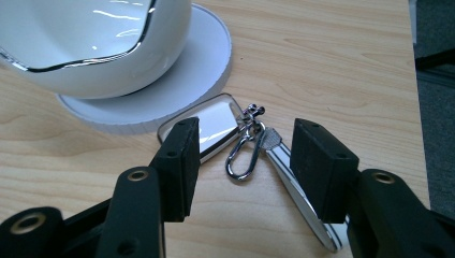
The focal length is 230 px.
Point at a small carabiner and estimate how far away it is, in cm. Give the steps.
Position in the image: (247, 137)
Edge pixels: (232, 178), (260, 123)
Span in the image = sqrt((260 - 232)^2 + (178 - 123)^2) = 62 px
Actual span: about 4.5 cm
Distance from the camera = focal length * actual span / span in the image = 230 * 4.5 / 62 = 16.7 cm
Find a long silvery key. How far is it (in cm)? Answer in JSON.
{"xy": [328, 232], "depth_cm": 13.5}
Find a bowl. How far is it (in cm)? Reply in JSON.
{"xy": [92, 48], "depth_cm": 21.0}
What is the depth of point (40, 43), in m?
0.185
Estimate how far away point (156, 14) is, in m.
0.134
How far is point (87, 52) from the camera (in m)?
0.208
